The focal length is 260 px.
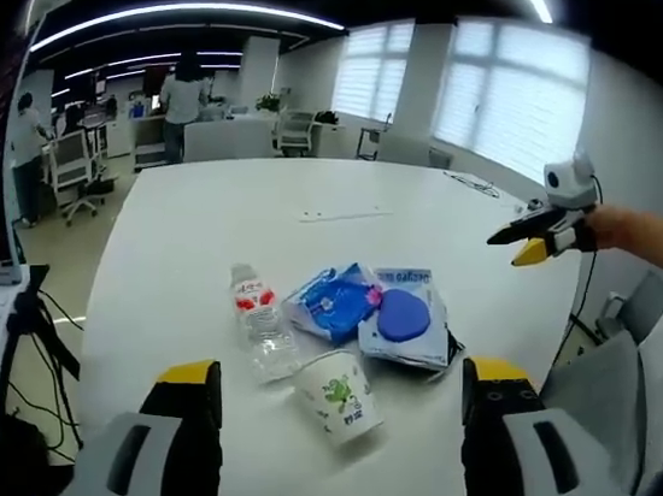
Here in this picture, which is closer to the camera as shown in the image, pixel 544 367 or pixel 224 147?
pixel 544 367

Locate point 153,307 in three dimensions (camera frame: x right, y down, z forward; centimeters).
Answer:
(-25.4, 8.3, 29.0)

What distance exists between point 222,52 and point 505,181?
6.188 m

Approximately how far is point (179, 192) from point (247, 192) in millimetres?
212

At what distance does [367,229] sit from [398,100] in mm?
3230

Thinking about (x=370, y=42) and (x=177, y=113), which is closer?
(x=177, y=113)

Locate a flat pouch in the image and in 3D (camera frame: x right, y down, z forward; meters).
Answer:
(405, 316), at (0.102, 0.094, 0.332)

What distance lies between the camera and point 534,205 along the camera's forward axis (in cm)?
132.5

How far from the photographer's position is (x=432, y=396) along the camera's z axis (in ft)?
0.819

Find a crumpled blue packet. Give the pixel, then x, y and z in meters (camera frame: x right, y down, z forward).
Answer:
[332, 302], at (0.001, 0.074, 0.340)

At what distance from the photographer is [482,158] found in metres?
2.238

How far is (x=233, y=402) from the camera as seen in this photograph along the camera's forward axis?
21.4cm

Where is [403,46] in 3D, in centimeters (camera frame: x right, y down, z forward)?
(99.3, -292.3, 269.7)

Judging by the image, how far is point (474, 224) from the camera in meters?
0.789

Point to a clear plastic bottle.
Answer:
(263,322)

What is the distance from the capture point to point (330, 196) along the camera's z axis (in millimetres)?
749

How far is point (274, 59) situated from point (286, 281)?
19.908ft

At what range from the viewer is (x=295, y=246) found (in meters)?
0.489

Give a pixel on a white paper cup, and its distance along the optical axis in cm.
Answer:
(342,397), 18.9 cm

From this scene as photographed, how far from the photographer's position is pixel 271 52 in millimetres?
4363

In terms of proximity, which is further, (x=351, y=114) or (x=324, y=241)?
(x=351, y=114)
